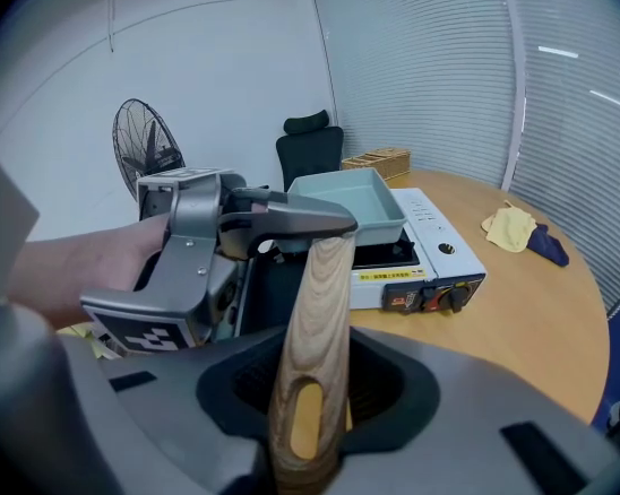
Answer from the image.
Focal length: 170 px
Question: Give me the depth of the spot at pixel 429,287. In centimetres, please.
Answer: 16.4 centimetres

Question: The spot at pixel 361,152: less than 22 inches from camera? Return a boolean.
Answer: false

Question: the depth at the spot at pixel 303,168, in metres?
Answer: 1.109 metres

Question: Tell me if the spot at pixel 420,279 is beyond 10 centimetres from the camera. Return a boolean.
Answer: true

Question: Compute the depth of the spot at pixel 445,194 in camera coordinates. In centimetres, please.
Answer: 43.1 centimetres

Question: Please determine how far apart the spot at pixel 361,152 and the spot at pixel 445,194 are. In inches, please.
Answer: 27.4 inches

